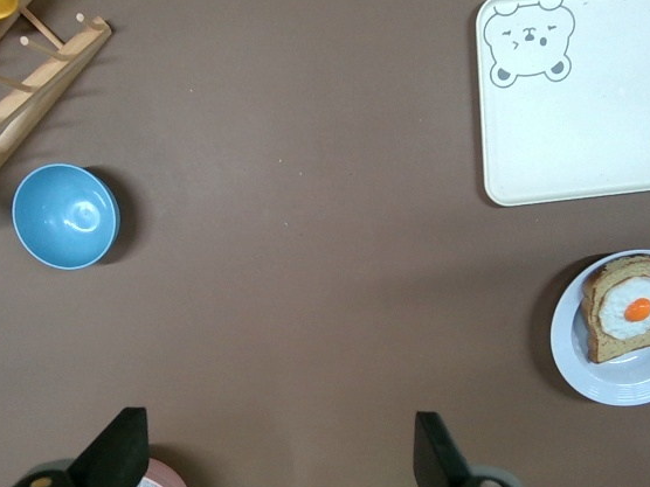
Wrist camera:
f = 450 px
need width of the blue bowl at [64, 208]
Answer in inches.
I'd put it at 5.2 inches.
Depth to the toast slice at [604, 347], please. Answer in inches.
Looks like 24.1 inches.
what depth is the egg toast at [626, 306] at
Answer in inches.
The camera is 23.0 inches from the egg toast at [626, 306].
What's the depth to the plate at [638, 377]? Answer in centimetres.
63.0 centimetres, roughly.
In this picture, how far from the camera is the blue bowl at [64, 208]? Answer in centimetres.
Looks like 60.9 centimetres.
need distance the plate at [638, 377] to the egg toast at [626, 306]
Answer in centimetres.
Around 12.5 centimetres, point to point.
